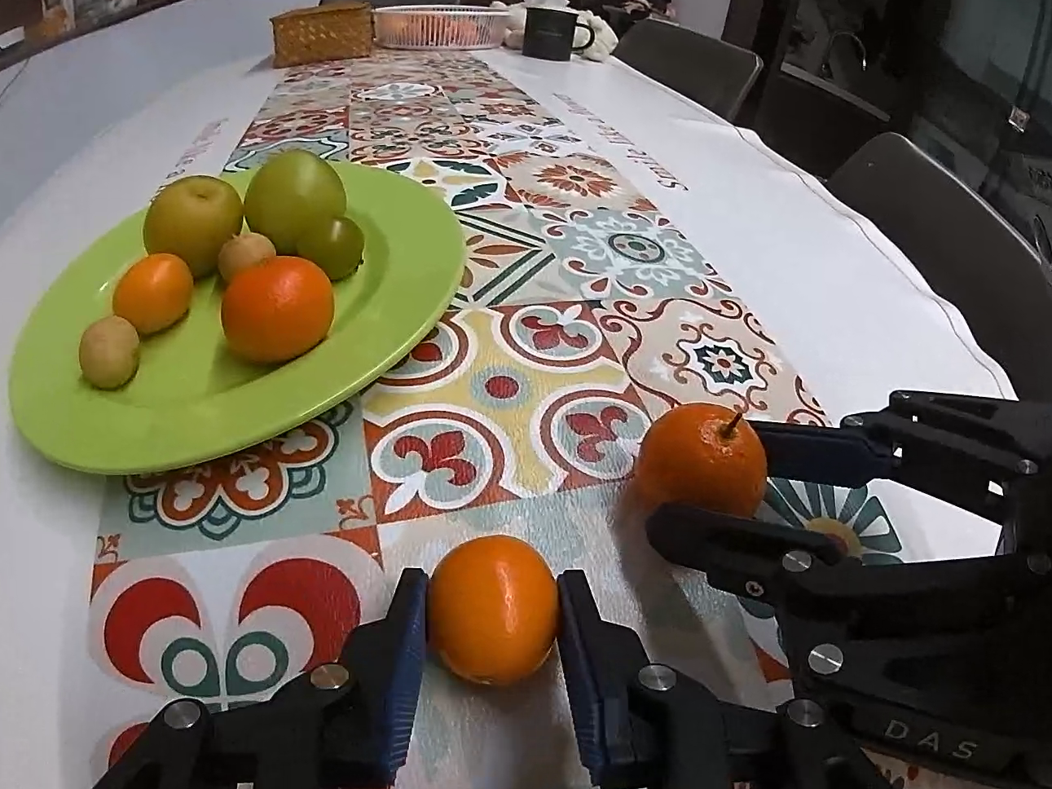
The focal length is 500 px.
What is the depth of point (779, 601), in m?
0.094
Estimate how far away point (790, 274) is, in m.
0.258
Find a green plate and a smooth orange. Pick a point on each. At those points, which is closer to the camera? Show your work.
Green plate: pixel (192, 405), depth ≈ 14.6 cm
Smooth orange: pixel (490, 610), depth ≈ 10.2 cm
Comparison: 10.2 < 14.6
Closer: smooth orange
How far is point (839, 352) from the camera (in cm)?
21.7
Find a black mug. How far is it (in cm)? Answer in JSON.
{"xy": [549, 29], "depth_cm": 58.4}
